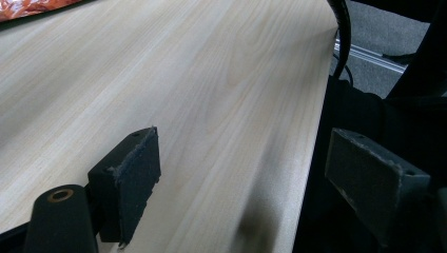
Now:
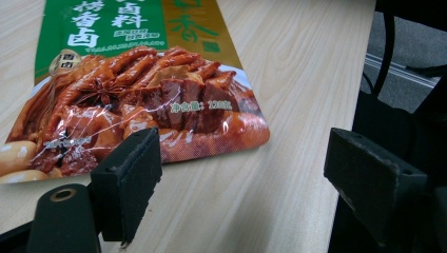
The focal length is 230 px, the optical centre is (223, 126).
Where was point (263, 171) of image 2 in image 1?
[228, 159]
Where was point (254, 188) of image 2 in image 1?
[219, 177]
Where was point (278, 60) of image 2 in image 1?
[247, 45]
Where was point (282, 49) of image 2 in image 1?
[250, 33]
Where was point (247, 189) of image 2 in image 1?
[212, 179]
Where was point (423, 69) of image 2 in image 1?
[398, 56]
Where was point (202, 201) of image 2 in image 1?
[164, 194]
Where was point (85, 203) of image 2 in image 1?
on the gripper
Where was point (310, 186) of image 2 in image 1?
[278, 172]
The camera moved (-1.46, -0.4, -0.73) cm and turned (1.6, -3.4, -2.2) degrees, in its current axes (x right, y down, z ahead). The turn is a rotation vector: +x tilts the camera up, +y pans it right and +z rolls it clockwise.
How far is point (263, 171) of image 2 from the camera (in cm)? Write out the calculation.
Same point in image 1: (228, 159)
Lens distortion: small
With the camera's turn undone = (228, 159) rotated by (-1.6, 3.4, 2.2) degrees = (240, 166)
Disparity in x = 240 − 263 = -23 px
Pixels from centre = 240 − 223 = 17 px
Depth = (focal length × move right − pixels from centre × move ahead) ÷ disparity = (230 × (-1.46) − 17 × (-0.73)) ÷ (-23) = (-335.8 − (-12.41)) ÷ (-23) = -323.39 ÷ (-23) = 14.1 cm
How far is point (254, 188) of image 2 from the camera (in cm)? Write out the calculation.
Same point in image 1: (219, 177)
Lens distortion: small
With the camera's turn undone = (219, 177) rotated by (-1.6, 3.4, 2.2) degrees = (231, 184)
Disparity in x = 231 − 254 = -23 px
Pixels from centre = 231 − 223 = 8 px
Depth = (focal length × move right − pixels from centre × move ahead) ÷ disparity = (230 × (-1.46) − 8 × (-0.73)) ÷ (-23) = (-335.8 − (-5.84)) ÷ (-23) = -329.96 ÷ (-23) = 14.3 cm
